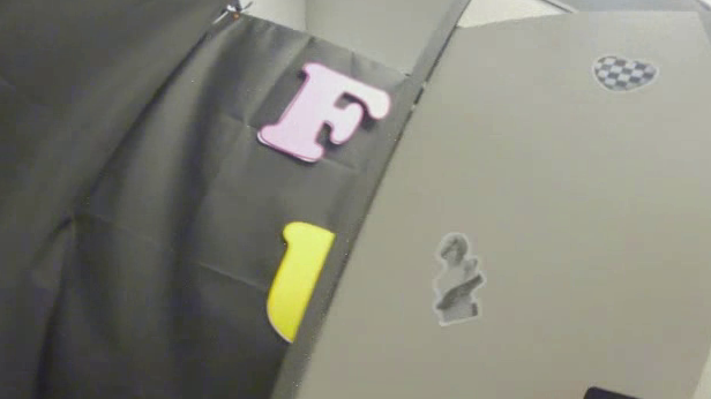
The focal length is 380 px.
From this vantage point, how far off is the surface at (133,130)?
Around 35.9 in.

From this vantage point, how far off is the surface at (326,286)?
Around 12.4 in.

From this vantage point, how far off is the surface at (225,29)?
Around 44.7 in.

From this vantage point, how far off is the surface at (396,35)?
Around 105.2 in.

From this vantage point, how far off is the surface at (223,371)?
Around 31.3 in.

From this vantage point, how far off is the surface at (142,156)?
Around 35.5 in.

